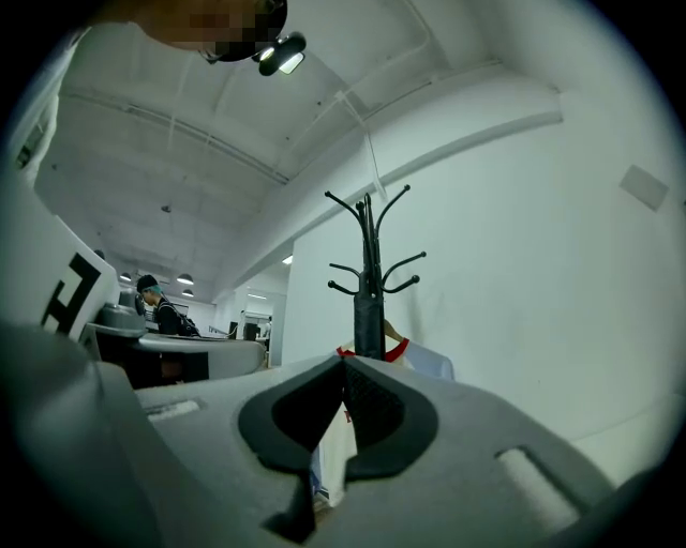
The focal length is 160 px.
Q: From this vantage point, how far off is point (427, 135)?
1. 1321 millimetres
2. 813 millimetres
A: 2. 813 millimetres
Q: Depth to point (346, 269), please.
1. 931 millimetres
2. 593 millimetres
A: 2. 593 millimetres
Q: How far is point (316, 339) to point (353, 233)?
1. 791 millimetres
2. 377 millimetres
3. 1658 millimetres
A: 1. 791 millimetres
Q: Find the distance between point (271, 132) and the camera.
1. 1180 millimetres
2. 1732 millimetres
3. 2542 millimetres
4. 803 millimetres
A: 2. 1732 millimetres
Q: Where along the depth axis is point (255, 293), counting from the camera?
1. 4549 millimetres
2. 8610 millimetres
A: 1. 4549 millimetres
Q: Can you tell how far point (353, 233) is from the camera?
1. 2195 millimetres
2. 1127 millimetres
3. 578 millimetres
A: 2. 1127 millimetres
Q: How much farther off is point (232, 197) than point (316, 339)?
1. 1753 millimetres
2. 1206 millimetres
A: 1. 1753 millimetres
